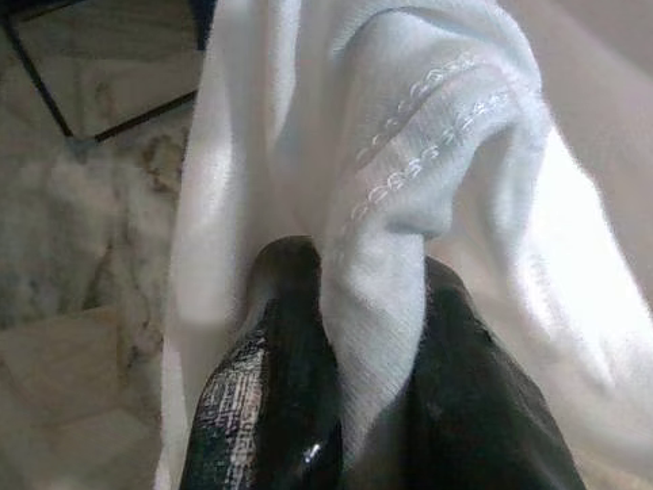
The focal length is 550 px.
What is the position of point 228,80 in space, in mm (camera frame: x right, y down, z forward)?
(-18, -31, 100)

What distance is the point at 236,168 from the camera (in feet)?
0.320

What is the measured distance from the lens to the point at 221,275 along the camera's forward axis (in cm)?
9.6

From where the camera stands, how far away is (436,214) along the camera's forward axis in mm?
61

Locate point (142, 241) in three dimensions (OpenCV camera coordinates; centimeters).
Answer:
(-34.7, -0.7, 102.2)

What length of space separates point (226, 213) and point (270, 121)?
0.060 feet

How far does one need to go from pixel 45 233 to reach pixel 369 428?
1.120 metres

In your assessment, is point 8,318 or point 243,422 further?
point 8,318

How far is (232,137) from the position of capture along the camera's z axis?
3.87 inches

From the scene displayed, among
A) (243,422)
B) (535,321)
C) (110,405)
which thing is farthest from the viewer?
(110,405)

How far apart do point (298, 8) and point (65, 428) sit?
35.30 inches

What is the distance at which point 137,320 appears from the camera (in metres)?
0.917

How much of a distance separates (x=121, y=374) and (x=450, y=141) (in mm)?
902

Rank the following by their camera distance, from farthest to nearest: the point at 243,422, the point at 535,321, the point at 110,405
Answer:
the point at 110,405 → the point at 535,321 → the point at 243,422

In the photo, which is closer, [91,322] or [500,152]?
[500,152]

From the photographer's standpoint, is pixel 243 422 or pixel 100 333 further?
pixel 100 333

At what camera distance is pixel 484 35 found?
72 mm

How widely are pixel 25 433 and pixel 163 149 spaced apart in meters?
0.619

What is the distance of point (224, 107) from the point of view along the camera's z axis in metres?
0.100

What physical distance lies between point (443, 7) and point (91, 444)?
0.895 metres

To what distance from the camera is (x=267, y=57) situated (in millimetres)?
92

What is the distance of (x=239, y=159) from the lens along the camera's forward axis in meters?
0.098

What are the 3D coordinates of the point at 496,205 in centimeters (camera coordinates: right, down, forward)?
(2.4, -0.6, 7.7)
